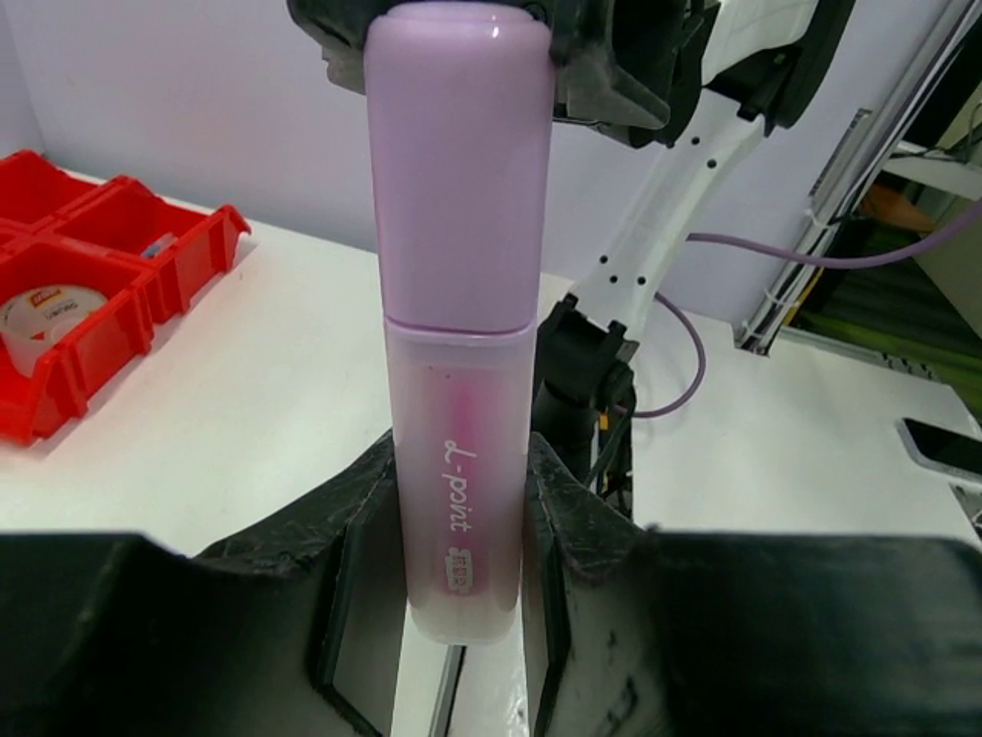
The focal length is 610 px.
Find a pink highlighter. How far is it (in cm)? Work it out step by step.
Pixel: (461, 307)
Endpoints: (384, 323), (536, 323)
Size in pixels = 536 − 384 = 152 px
Physical size ≈ 2.5 cm
Distance from the camera = focal length × physical size ÷ size in pixels = 610 × 2.5 ÷ 152 = 10.0 cm
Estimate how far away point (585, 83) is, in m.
0.09
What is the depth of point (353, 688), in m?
0.08
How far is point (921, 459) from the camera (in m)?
0.69
